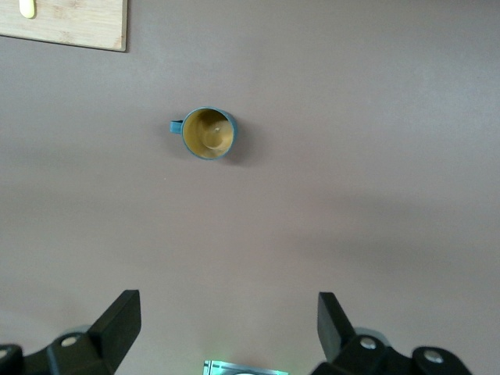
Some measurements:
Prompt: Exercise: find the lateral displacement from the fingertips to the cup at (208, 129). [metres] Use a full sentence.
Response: To be in line with the cup at (208, 129), the fingertips should slide 0.065m to the left.

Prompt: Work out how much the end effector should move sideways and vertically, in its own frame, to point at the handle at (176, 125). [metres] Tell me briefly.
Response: It's 0.107m to the left and 0.123m up.

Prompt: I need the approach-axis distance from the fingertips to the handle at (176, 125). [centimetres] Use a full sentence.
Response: The fingertips would come level with the handle at (176, 125) after a forward move of 33.6cm.

